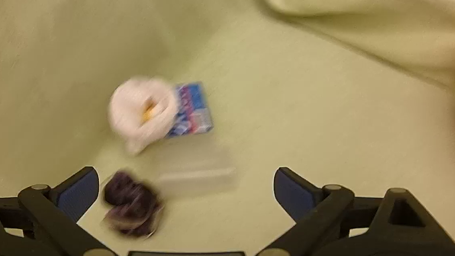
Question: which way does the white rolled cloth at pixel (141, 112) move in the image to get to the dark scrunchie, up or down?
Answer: Down.

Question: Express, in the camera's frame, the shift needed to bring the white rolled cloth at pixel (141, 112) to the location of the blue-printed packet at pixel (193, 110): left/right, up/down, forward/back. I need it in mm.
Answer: Right by 49 millimetres, up by 1 millimetre, forward by 43 millimetres.

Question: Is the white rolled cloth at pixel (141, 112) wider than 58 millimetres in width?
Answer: Yes.

